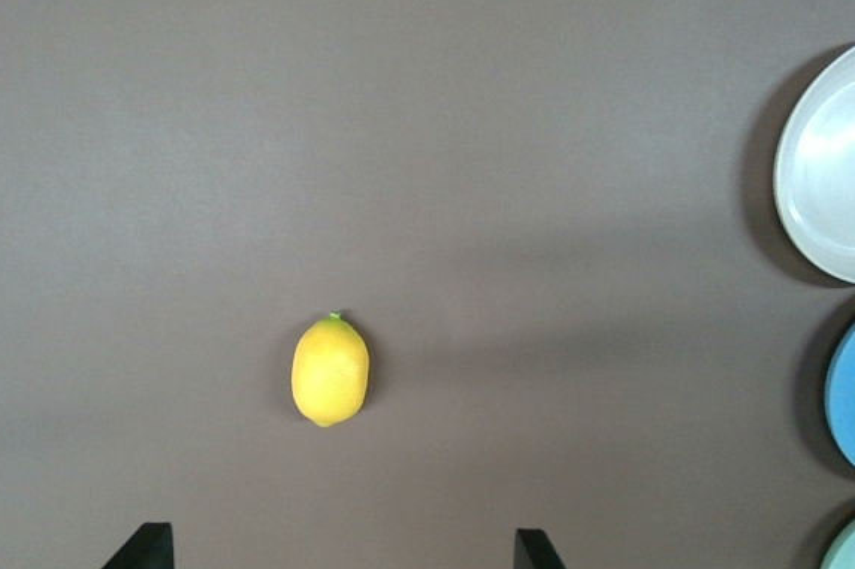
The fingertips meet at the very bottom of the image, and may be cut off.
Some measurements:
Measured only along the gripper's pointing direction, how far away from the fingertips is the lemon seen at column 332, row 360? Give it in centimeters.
That'd be 28.7 centimeters.
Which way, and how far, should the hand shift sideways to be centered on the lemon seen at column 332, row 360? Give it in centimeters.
For the lemon seen at column 332, row 360: 2.8 centimeters to the left.
